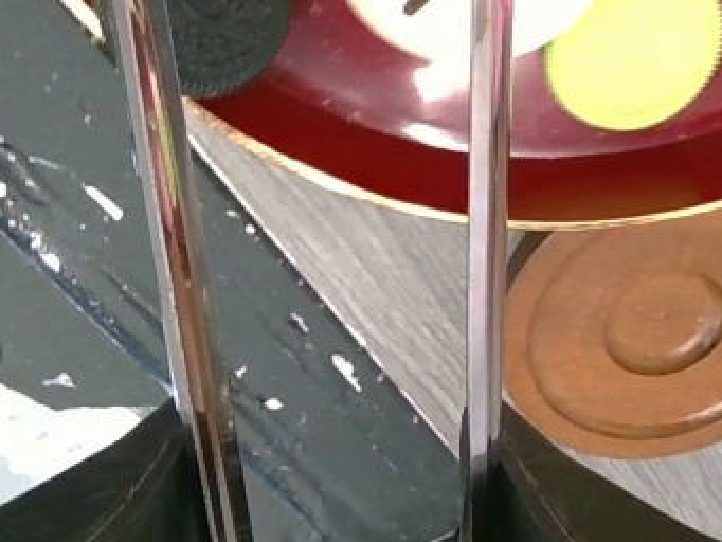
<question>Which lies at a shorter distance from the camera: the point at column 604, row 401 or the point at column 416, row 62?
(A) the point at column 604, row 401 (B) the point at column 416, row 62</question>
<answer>(B)</answer>
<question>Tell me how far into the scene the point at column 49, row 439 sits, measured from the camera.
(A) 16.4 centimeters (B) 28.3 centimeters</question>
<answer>(B)</answer>
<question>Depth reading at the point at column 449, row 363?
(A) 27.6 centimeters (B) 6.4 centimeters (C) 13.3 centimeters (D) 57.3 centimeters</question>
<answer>(A)</answer>
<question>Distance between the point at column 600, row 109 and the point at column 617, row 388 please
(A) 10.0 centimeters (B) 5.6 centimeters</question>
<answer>(A)</answer>
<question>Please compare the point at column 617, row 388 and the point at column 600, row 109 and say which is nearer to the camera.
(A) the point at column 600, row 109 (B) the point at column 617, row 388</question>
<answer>(A)</answer>
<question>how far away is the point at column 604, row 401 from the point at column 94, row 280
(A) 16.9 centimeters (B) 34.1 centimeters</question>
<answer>(A)</answer>
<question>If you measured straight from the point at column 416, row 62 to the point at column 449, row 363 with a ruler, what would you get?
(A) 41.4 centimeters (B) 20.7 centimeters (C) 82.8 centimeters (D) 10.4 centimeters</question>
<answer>(D)</answer>
